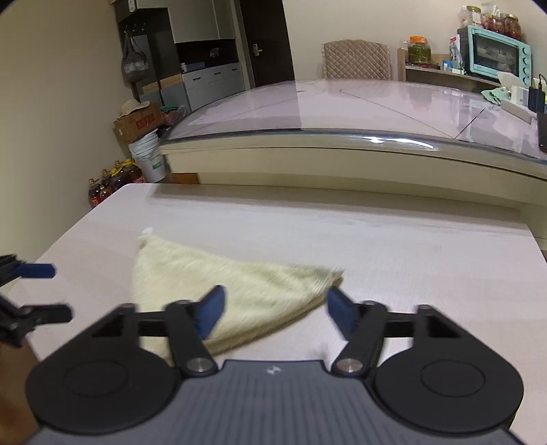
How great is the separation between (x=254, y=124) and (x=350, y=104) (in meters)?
0.197

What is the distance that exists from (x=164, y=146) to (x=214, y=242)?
8.93 inches

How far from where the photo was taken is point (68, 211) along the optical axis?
1537mm

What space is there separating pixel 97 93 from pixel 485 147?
250.3cm

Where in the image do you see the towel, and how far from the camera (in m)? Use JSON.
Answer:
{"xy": [239, 291], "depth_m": 0.217}

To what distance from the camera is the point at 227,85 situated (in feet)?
8.967

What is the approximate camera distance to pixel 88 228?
1.299 feet

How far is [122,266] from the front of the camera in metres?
0.295

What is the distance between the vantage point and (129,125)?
173.8 centimetres

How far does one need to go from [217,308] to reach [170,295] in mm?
132

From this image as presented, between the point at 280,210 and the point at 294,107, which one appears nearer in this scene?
the point at 280,210

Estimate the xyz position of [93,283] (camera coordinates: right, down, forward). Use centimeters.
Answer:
(-24.9, 6.9, 27.5)

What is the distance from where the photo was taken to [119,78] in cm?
170.8

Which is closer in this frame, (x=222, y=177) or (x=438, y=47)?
(x=222, y=177)

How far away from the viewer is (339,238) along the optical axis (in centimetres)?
28.1

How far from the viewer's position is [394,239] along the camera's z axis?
0.264 meters

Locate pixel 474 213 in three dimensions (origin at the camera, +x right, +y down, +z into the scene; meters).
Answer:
(0.272, -0.026, 0.270)
